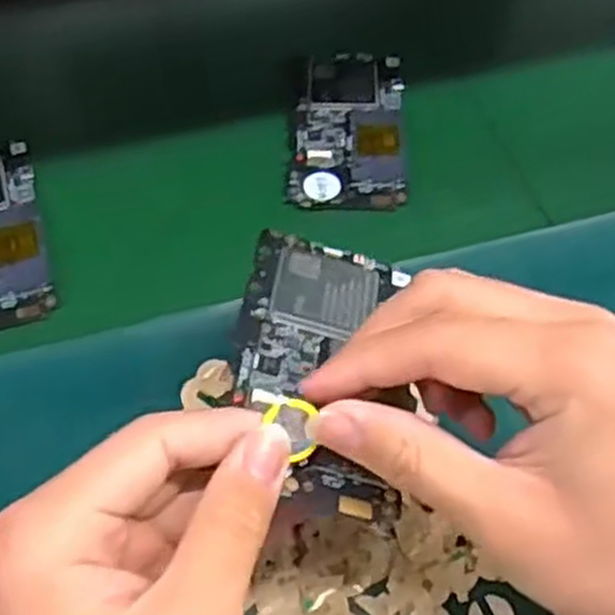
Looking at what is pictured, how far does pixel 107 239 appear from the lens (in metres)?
0.444

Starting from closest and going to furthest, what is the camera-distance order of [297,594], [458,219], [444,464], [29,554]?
[29,554] → [444,464] → [297,594] → [458,219]

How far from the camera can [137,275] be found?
0.435m

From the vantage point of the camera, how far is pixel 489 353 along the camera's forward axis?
0.249m

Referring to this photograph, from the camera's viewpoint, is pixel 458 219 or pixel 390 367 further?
pixel 458 219

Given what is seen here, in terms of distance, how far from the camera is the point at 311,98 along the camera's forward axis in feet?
1.658

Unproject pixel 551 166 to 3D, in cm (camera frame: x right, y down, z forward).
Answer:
(13.8, -8.0, 47.9)

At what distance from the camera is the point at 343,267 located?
35.1 centimetres

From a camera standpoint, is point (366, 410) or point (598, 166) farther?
point (598, 166)

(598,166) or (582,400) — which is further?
(598,166)

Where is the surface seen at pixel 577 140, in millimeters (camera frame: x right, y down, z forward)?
(155, -96, 486)

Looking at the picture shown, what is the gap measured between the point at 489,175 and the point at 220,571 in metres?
0.306

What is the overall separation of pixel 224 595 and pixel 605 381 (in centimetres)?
11.9

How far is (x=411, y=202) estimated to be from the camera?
463 mm

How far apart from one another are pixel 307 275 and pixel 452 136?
0.187 metres

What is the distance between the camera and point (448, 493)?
253 millimetres

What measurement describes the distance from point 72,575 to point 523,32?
754 mm

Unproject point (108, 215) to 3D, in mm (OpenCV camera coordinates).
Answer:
(-105, -49, 453)

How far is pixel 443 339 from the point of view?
0.833 feet

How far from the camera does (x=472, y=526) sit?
0.252 m

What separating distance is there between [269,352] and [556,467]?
0.369 ft

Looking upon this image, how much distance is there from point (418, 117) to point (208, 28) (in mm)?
353

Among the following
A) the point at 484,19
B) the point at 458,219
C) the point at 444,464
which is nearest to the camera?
the point at 444,464
